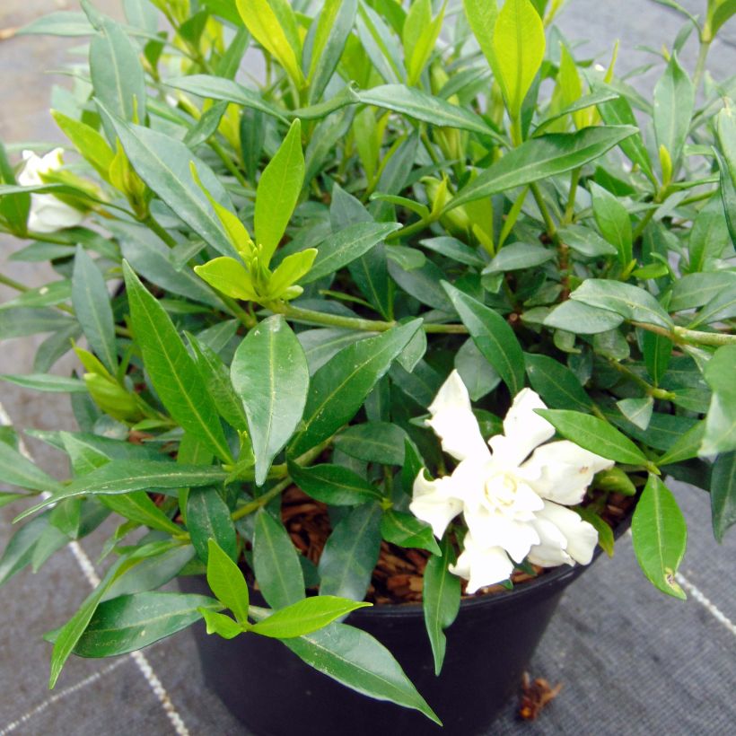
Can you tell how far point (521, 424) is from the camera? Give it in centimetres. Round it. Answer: 31 centimetres
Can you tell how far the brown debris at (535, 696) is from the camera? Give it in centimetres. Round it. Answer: 51 centimetres
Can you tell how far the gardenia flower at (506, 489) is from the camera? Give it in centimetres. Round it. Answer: 31 centimetres
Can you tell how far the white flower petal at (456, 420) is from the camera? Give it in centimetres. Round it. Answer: 31 centimetres
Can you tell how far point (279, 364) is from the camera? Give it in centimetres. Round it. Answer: 29 centimetres
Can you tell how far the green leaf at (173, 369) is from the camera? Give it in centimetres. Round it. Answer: 30 centimetres
